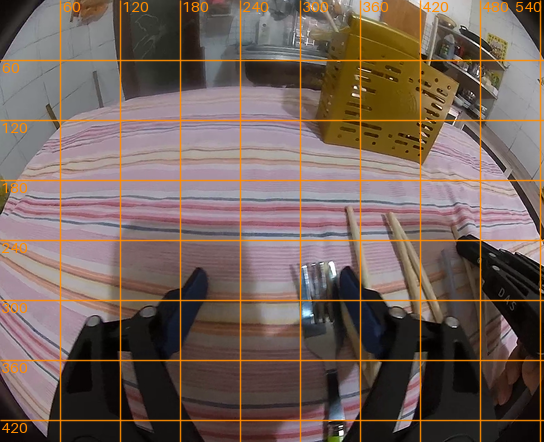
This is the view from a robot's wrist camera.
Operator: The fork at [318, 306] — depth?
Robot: 11.0 centimeters
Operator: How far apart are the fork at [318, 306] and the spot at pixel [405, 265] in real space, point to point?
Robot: 7.4 centimeters
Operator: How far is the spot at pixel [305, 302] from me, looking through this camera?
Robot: 11.2 centimeters
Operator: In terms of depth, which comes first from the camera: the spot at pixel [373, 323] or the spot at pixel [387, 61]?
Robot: the spot at pixel [373, 323]
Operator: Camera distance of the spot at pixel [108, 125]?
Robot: 22.2 centimeters
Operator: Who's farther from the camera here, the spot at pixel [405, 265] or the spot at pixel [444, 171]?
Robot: the spot at pixel [444, 171]
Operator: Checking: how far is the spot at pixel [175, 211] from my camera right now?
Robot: 14.4 centimeters
